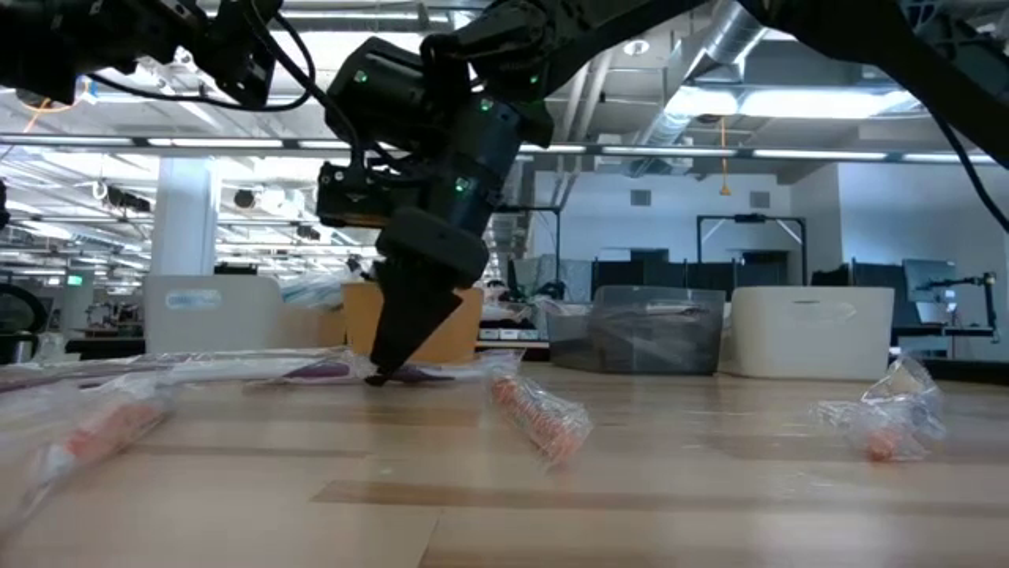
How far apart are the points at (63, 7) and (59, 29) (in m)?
0.016
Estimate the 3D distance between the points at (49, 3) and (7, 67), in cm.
8.9
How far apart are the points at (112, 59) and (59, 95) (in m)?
0.067
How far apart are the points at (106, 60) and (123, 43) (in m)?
0.034
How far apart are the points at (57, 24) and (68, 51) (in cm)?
2.6
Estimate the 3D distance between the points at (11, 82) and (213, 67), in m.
0.176
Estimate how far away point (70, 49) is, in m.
0.362
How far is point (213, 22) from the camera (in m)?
0.375
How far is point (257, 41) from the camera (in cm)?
42.1
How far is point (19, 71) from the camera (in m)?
0.372
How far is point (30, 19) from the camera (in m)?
0.355
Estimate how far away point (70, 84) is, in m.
0.400
